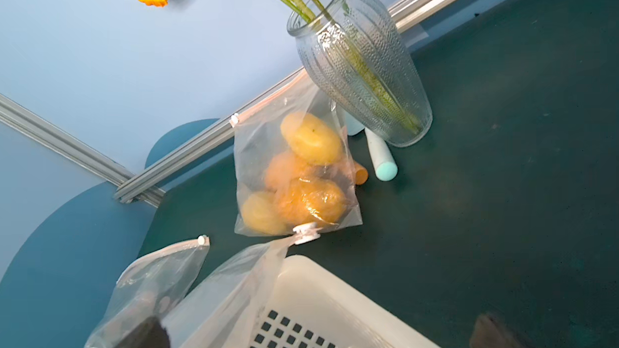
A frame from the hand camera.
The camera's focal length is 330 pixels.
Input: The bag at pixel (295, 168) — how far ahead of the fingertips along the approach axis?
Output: Around 32.3 cm to go.
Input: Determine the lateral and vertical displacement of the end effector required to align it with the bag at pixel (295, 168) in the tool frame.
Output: Shift 2.7 cm to the left and 12.6 cm down.
